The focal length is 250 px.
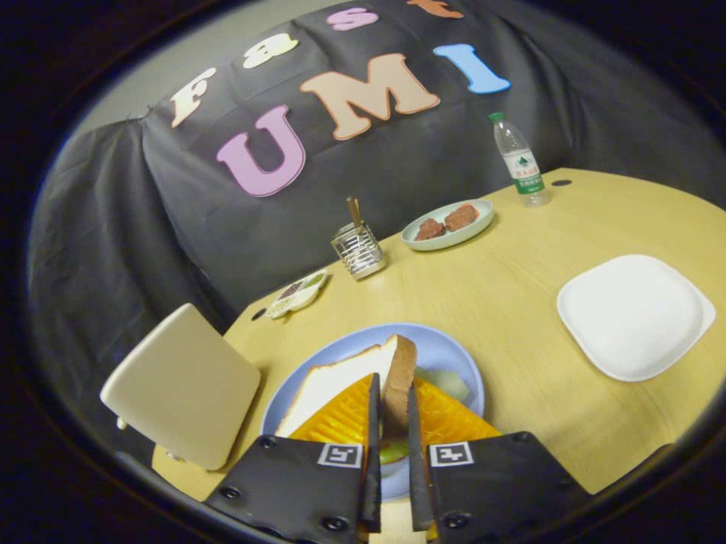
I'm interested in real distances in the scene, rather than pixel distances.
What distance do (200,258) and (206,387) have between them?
813 mm

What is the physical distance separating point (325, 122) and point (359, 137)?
0.433 ft

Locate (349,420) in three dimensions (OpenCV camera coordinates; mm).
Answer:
(-9, 75, 92)

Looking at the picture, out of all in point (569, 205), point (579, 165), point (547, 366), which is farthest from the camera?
point (579, 165)

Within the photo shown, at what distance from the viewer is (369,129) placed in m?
0.654

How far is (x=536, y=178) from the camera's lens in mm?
365

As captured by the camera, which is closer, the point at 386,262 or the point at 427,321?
the point at 427,321

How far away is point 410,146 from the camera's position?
669 mm

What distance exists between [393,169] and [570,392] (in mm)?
762

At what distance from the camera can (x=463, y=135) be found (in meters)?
0.632

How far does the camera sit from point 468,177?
0.695 m

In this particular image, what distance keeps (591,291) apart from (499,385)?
142mm

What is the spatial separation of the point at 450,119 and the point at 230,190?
793 millimetres

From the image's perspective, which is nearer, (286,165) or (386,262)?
(386,262)

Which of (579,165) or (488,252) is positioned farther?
(579,165)

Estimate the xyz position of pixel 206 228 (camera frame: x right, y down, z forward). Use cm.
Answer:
(-61.1, -19.5, 81.0)

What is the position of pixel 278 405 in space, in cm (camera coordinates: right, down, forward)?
(-9.7, 16.1, 22.0)

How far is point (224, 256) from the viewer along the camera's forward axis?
85.5 centimetres

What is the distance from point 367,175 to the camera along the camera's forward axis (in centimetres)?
72.4

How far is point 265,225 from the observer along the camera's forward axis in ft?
2.657

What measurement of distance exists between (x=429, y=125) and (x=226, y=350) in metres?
0.829

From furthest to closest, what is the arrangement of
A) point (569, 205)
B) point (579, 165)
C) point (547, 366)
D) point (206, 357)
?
point (579, 165), point (569, 205), point (206, 357), point (547, 366)

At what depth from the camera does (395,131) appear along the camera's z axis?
65.0cm
